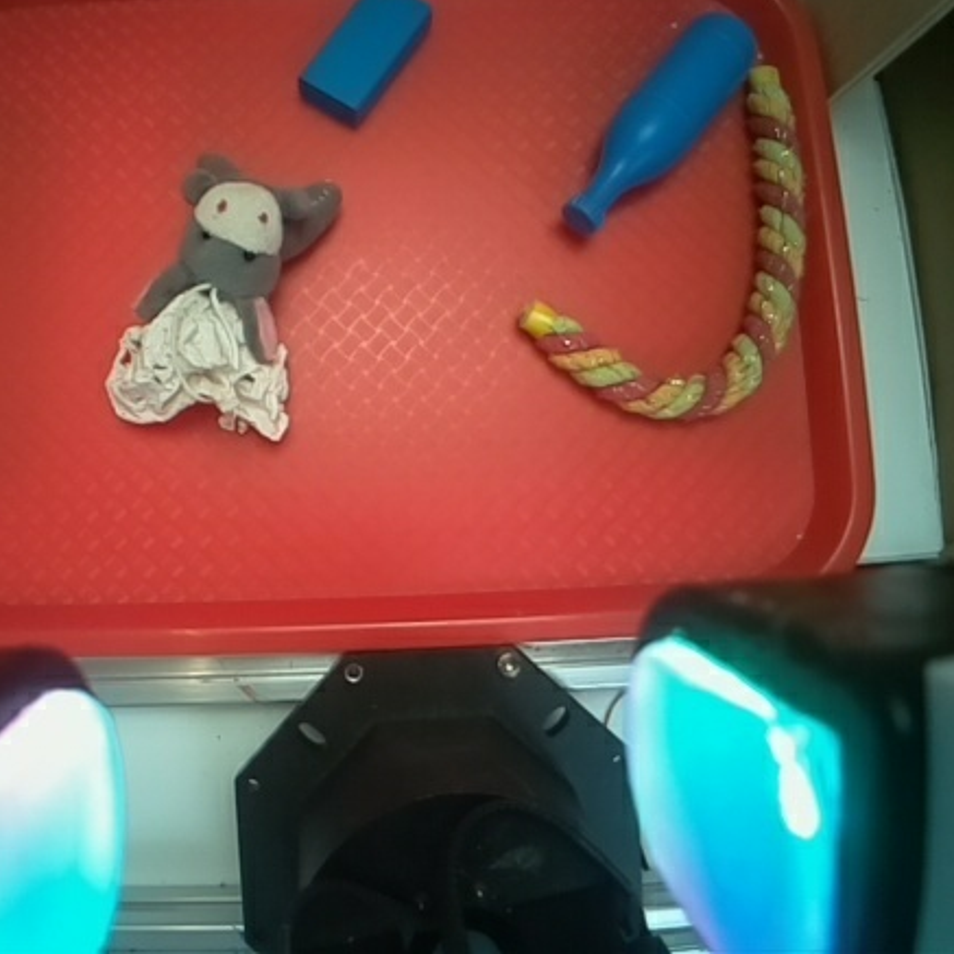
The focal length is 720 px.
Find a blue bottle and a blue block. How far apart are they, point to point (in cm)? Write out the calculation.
Blue bottle: pixel (662, 118), depth: about 27.4 cm
Blue block: pixel (363, 53), depth: about 29.3 cm
Gap in the image plane: about 12.2 cm
Depth gap = 29.3 - 27.4 = 1.9 cm
Distance = sqrt(gap in the image plane^2 + depth gap^2) = sqrt(12.2^2 + 1.9^2) = 12.3 cm
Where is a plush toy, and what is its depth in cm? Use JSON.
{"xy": [236, 236], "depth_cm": 25.2}
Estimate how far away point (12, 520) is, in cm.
28.5
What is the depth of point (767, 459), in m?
0.29
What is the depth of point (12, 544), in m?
0.28
